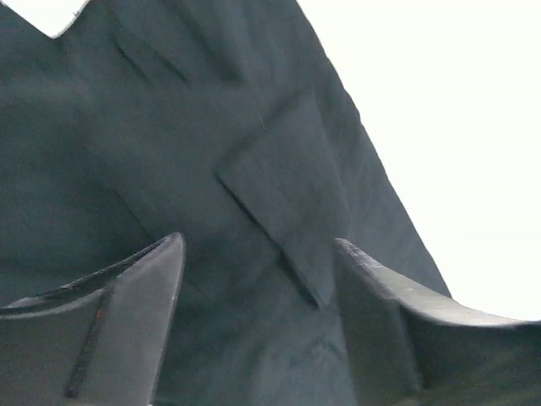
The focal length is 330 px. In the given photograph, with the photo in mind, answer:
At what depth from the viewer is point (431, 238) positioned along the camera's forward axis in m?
0.348

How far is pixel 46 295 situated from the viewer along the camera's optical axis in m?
0.081

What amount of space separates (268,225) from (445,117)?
221 mm

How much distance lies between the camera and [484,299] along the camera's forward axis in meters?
0.448

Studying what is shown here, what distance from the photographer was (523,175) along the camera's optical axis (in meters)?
0.443

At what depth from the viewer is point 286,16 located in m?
0.211

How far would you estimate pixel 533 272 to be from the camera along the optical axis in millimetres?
525

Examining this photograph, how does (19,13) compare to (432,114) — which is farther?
(432,114)

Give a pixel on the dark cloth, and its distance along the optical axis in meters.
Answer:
(170, 152), 0.187 meters

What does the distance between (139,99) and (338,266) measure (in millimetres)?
132

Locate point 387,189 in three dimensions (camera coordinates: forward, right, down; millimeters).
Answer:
(295, 106, -14)

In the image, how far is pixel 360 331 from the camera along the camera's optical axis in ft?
0.343

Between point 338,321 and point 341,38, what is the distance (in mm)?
230

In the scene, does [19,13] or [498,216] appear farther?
[498,216]

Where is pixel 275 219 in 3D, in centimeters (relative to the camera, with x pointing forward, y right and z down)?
(23.5, 0.5, 1.0)

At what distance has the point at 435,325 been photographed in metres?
0.058

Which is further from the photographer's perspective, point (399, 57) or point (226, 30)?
point (399, 57)
